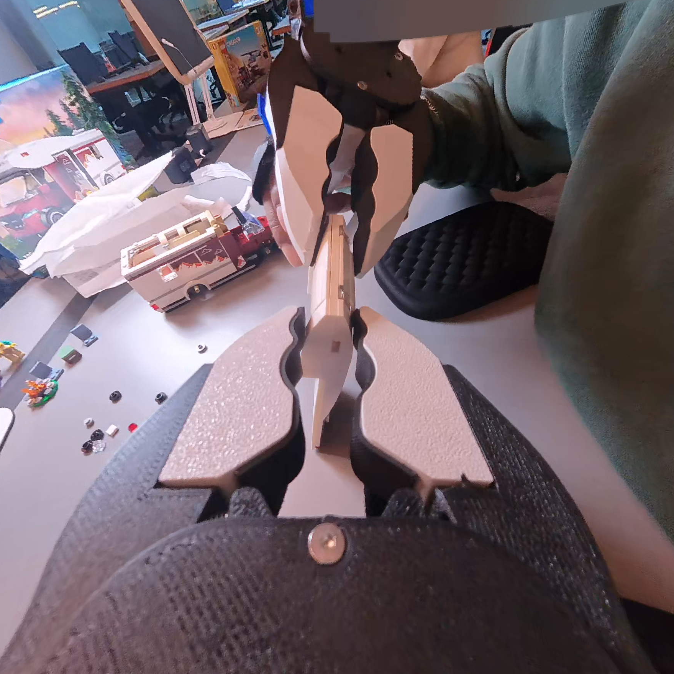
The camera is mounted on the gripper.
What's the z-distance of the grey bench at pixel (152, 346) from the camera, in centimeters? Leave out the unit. 35.4
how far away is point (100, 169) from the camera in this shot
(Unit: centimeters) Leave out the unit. 53.2
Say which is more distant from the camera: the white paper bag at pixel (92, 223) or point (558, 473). white paper bag at pixel (92, 223)
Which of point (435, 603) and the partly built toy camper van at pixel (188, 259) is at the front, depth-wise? point (435, 603)
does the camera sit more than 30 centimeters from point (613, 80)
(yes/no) No
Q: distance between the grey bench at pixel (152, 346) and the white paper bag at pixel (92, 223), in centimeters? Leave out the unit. 20.8
